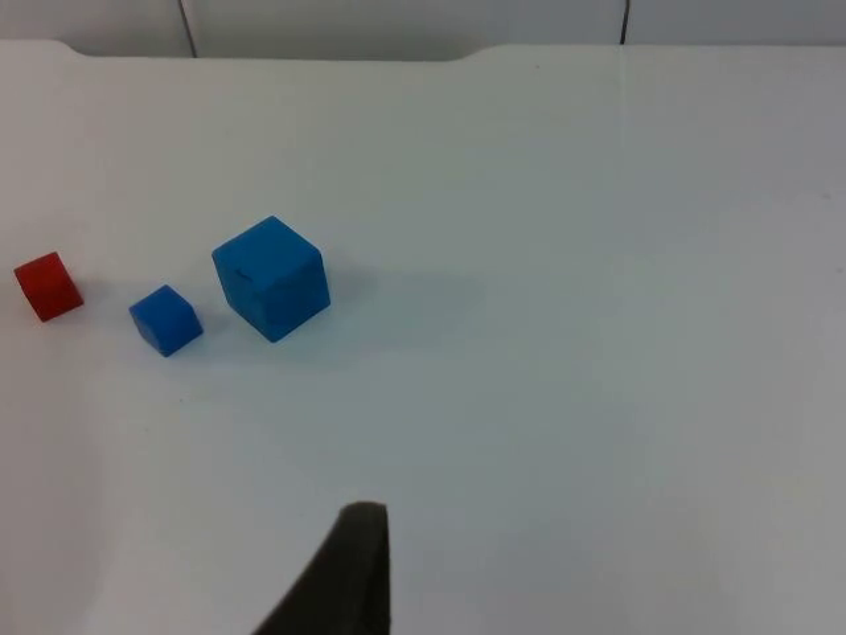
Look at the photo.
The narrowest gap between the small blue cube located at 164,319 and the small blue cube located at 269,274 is 2.1cm.
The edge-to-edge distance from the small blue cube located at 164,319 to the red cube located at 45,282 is 5.7cm.
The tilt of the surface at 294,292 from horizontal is 88°.
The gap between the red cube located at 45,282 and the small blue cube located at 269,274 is 9.9cm.
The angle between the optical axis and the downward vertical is 43°.
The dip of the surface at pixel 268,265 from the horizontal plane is 1°.
